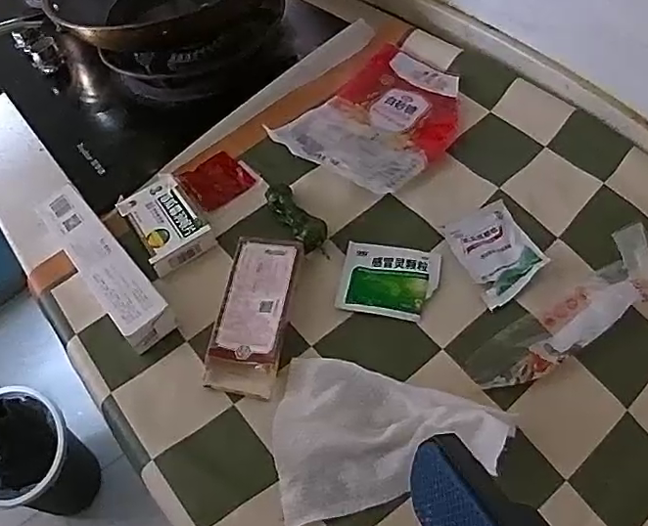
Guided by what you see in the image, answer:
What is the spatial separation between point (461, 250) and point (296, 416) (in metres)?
0.207

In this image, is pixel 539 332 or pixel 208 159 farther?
pixel 208 159

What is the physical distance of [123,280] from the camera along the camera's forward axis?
0.521 metres

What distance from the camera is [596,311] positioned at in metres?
0.479

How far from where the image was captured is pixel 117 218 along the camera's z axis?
1.937 ft

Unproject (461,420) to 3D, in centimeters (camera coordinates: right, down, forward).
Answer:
(10.4, 11.3, 42.7)

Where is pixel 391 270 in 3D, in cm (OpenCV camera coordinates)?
(6.0, 0.6, 53.6)

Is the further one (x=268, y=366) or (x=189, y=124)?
(x=189, y=124)

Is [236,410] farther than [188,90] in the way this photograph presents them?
No

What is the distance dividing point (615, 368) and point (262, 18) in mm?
516

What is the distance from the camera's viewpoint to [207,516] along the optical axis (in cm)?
43.3

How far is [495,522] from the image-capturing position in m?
0.093

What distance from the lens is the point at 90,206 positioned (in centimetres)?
61.7

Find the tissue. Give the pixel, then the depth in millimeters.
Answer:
[370, 433], 445 millimeters

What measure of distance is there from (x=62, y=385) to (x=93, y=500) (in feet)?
0.970

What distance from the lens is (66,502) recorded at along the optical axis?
1.041 meters

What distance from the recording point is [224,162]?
24.63 inches

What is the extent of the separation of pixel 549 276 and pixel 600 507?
0.203 metres
